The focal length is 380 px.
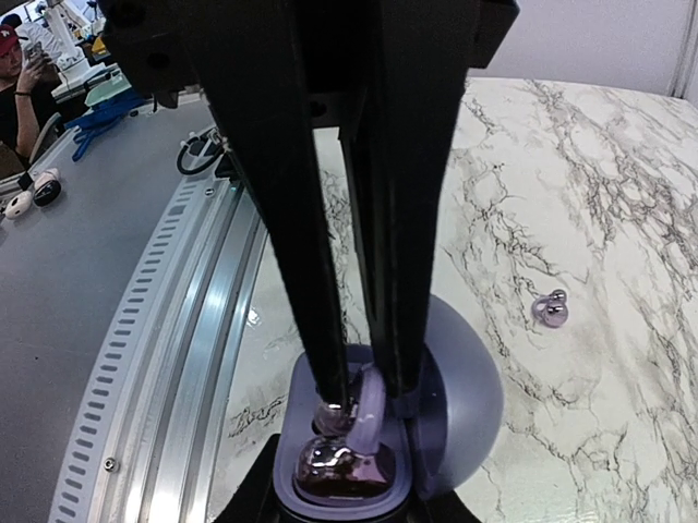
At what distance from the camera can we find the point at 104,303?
294 millimetres

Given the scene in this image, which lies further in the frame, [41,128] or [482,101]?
[41,128]

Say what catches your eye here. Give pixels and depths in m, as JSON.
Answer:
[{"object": "seated earbud", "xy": [333, 467], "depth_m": 0.060}, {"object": "open charging case", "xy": [464, 404], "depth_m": 0.056}, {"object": "loose earbud", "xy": [551, 311], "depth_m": 0.224}]

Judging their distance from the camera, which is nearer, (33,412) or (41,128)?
(33,412)

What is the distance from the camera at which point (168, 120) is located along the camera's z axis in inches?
21.37

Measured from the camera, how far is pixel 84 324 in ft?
0.92

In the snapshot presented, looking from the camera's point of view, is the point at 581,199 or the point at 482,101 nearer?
the point at 581,199

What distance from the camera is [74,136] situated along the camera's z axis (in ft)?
1.92

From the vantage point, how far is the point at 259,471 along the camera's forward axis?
69mm

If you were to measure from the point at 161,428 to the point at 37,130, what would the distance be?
147.1 centimetres

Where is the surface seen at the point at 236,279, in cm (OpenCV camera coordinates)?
(-8.3, 1.6, 29.2)

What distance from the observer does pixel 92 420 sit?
219mm

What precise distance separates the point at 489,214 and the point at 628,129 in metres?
0.31

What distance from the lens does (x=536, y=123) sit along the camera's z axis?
0.40 metres

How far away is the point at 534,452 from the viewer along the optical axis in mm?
175

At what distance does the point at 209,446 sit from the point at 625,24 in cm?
83.1

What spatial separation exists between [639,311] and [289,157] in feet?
0.96

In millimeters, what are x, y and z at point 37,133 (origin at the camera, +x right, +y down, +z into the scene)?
(-1161, -482, 1066)
